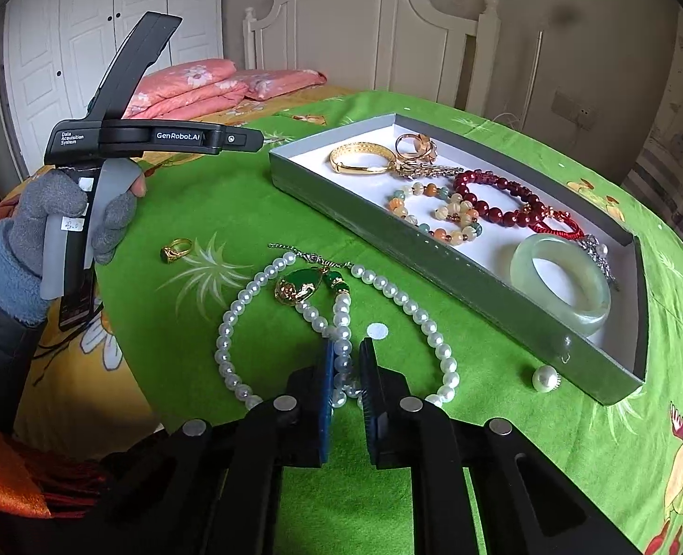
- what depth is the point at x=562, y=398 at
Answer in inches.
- About 4.2 in from the camera.
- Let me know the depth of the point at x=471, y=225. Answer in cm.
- It's 18.3 cm away.
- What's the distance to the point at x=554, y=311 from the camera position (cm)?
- Depth: 12.5 cm.
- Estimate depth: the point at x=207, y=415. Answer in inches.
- The point at x=207, y=415 sits about 4.2 in away.
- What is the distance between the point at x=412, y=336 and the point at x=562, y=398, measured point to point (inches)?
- I'd say 3.6 in.
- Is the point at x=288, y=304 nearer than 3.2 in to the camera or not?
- no
